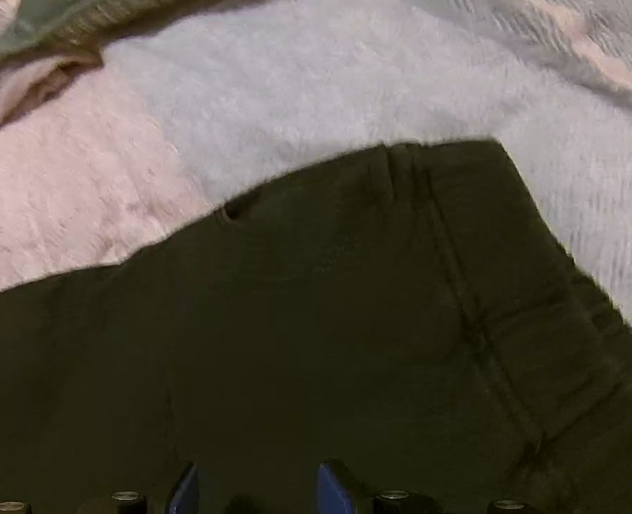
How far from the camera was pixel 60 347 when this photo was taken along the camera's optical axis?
0.772ft

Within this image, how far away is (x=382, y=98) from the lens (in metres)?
0.29

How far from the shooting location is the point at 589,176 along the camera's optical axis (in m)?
0.23

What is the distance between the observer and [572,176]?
23.1 centimetres

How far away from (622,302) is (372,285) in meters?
0.11

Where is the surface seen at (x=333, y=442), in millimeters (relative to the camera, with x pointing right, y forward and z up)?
(7, 176, -65)

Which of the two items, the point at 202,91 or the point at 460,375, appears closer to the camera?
the point at 460,375

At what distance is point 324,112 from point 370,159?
0.211 feet

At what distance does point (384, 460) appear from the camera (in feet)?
0.55

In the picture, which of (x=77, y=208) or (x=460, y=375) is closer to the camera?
(x=460, y=375)

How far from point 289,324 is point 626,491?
0.466ft

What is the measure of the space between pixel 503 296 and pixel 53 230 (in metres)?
0.26

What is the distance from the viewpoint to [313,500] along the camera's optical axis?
0.17 metres

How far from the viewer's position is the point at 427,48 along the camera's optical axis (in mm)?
305

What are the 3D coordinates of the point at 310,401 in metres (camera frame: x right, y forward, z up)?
(-0.002, 0.189, -0.053)

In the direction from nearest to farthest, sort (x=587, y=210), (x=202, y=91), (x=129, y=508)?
(x=129, y=508)
(x=587, y=210)
(x=202, y=91)

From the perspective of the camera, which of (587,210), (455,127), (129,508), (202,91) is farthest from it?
(202,91)

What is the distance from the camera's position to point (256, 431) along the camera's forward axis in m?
0.19

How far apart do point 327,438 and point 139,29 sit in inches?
13.97

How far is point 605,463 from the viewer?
0.14 metres

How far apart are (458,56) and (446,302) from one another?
176mm

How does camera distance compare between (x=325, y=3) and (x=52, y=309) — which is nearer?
(x=52, y=309)

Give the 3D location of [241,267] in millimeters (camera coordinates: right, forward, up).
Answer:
(-33, 230, -5)
